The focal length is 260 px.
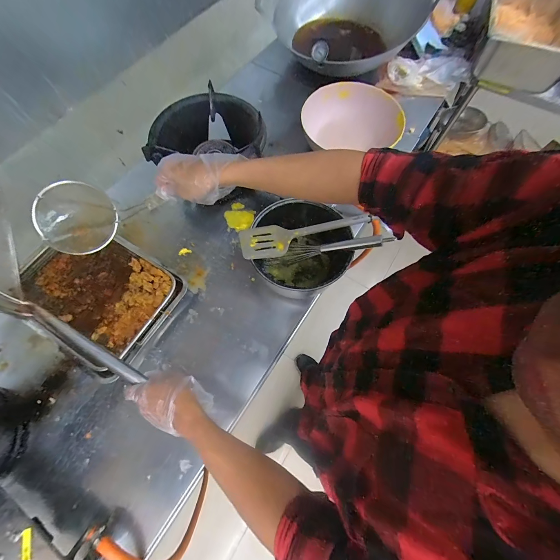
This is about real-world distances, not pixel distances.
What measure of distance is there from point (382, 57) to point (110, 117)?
941 mm

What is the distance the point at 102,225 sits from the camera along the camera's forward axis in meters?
0.565

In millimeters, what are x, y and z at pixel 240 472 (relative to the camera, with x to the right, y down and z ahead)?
(-55, 265, 354)

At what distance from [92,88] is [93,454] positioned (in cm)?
105.9

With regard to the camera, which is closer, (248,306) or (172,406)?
(172,406)

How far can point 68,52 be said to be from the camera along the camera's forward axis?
749mm

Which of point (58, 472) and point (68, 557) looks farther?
point (58, 472)

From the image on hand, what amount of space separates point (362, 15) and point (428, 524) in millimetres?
1481

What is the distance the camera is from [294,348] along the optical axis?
4.752 feet

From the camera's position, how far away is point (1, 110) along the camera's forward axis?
0.685 metres

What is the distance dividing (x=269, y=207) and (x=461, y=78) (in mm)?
902

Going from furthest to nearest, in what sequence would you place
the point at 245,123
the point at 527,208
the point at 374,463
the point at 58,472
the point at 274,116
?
the point at 274,116 > the point at 245,123 > the point at 58,472 > the point at 374,463 > the point at 527,208

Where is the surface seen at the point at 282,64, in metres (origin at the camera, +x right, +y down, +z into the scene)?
(0.008, -0.779, 0.930)

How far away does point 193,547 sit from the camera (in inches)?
54.82

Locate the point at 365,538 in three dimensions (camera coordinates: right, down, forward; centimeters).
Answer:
(7.3, 22.1, 21.9)

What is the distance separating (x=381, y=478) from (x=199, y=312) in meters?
0.535

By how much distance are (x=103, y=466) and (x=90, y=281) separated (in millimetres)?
419

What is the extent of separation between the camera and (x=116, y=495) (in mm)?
532

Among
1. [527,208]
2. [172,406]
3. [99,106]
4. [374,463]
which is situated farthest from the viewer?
[99,106]

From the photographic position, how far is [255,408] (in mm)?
1459

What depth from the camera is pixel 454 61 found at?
900 millimetres

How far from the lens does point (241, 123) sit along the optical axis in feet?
2.449

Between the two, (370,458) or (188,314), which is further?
(188,314)
